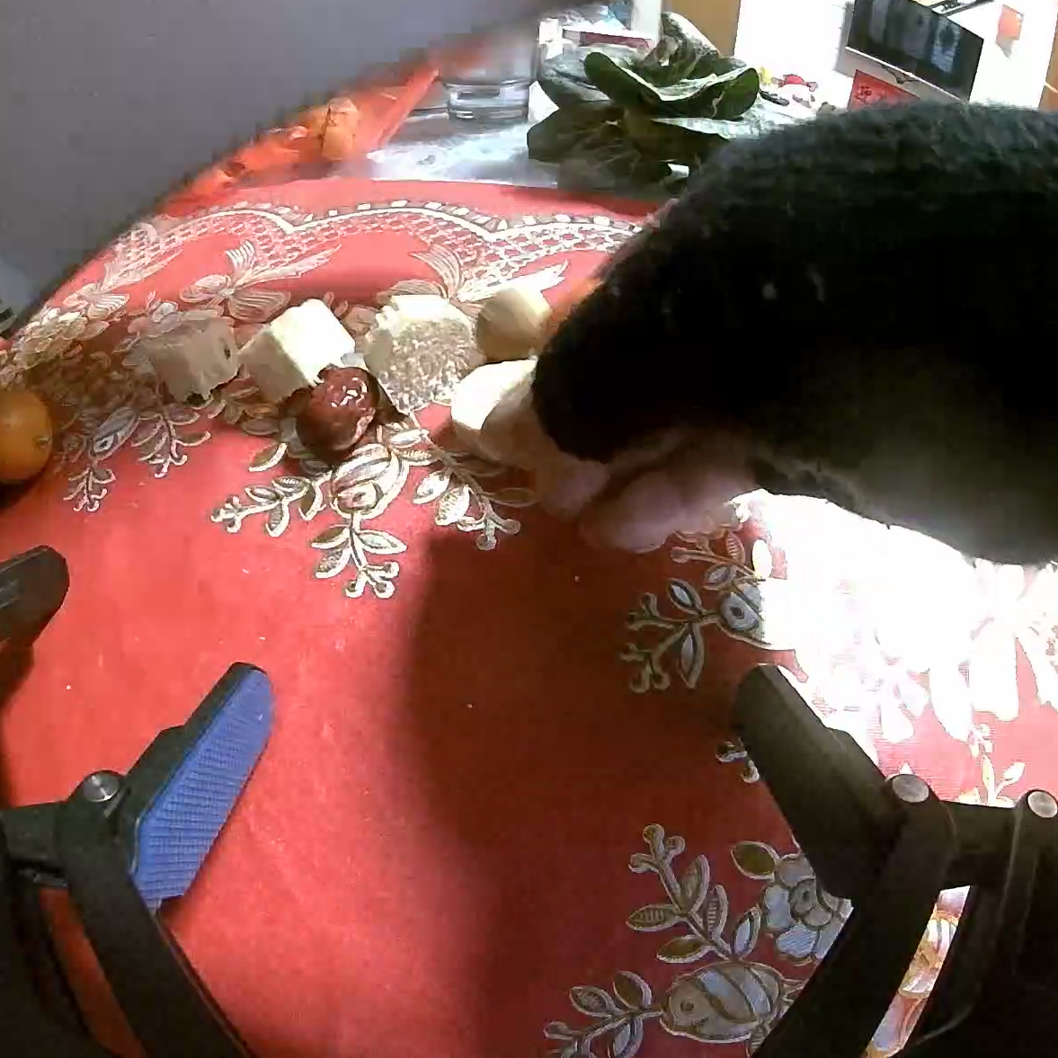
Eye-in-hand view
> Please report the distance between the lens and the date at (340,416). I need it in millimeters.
Somewhere near 144 mm.
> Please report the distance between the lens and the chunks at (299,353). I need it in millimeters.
Somewhere near 146 mm.
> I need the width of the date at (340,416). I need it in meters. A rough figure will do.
Maybe 0.03 m.
